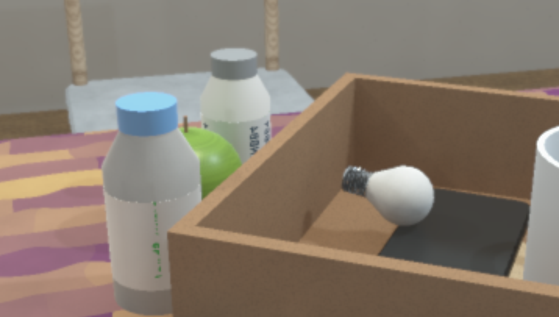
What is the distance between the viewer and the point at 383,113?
620mm

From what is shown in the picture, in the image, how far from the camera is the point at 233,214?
45.0 cm

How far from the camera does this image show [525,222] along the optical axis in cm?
54.4

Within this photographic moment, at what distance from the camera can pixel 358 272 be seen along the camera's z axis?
1.236ft

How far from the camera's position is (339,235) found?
55.8 centimetres

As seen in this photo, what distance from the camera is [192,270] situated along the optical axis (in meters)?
0.409

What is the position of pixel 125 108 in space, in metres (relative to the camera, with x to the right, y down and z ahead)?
(-0.075, -0.024, 0.454)

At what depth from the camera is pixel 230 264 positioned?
400mm

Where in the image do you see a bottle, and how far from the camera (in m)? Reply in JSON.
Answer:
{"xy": [147, 199], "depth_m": 0.457}

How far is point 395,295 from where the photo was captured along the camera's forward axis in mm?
374
